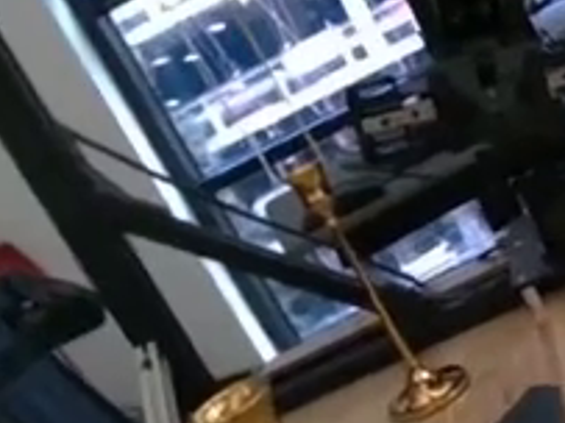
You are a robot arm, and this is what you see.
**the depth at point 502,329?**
0.712 m

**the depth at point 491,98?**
0.580 m

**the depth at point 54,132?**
0.799 m

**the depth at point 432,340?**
0.769 m

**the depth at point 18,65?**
0.806 m

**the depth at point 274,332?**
3.669 m

